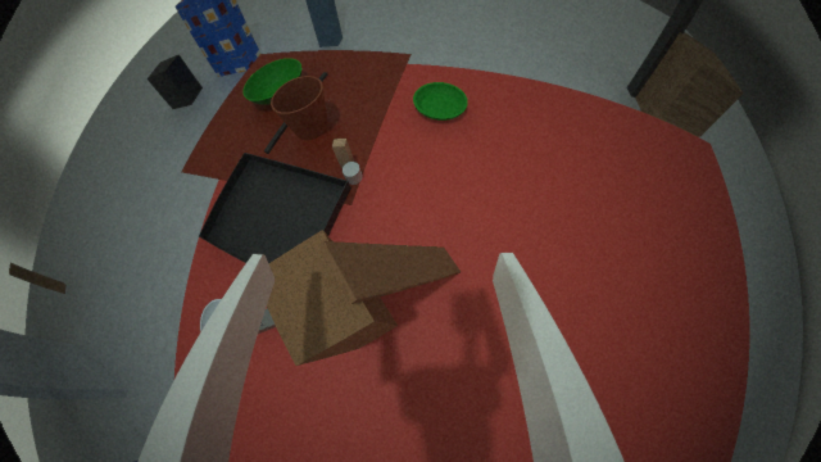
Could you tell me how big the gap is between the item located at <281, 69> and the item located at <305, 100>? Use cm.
4.9 centimeters
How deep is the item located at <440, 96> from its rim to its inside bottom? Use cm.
1.4 centimeters
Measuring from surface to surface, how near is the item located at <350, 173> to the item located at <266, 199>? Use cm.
0.6 centimeters
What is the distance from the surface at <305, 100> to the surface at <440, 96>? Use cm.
24.0 centimeters
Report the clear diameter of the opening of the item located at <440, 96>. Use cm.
8.5 centimeters
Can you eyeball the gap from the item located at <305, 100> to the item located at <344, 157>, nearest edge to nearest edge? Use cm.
6.4 centimeters
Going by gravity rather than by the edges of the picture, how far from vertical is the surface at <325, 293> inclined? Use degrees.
90°
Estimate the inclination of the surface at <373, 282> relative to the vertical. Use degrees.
27°
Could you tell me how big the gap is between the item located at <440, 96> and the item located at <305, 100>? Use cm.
14.8 centimeters
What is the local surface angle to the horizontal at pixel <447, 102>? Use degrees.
1°
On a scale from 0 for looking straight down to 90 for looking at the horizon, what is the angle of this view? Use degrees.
20°
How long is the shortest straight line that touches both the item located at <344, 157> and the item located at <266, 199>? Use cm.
2.8 centimeters
